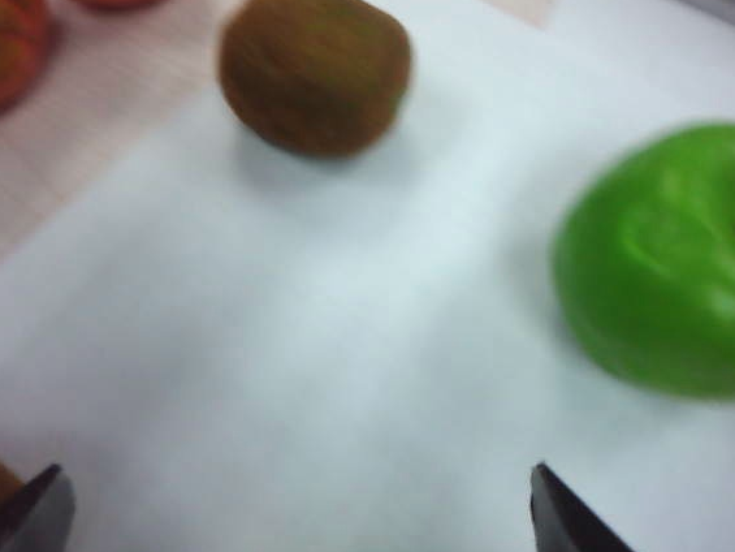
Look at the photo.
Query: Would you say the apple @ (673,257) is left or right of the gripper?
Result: Right
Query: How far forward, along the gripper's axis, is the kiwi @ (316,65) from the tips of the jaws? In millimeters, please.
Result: 131 millimeters
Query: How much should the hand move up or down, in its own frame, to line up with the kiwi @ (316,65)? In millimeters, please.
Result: 30 millimeters up
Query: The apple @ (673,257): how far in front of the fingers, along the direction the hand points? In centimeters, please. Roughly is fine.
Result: 6 centimeters
